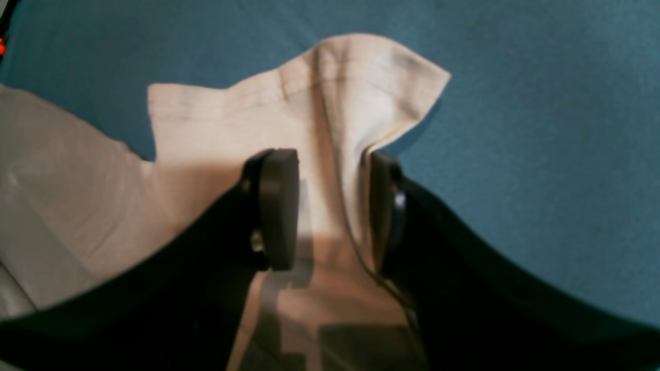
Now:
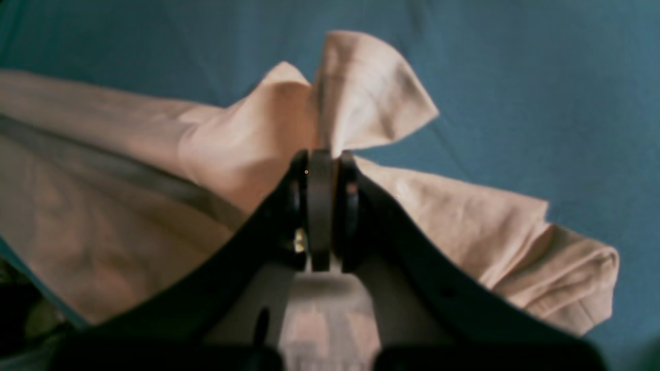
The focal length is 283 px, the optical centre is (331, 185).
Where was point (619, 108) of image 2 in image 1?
out of view
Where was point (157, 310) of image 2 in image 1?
on the gripper
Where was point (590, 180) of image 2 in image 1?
out of view
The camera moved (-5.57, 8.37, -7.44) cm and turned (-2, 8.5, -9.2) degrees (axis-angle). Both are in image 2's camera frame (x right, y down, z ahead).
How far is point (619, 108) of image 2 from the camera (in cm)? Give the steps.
Match in image 1: out of view, so can't triangulate
Depth by eye ≈ 14.7 cm
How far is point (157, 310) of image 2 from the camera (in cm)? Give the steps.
Match in image 1: it moves with the camera, so can't triangulate
Depth by eye ≈ 5.2 cm
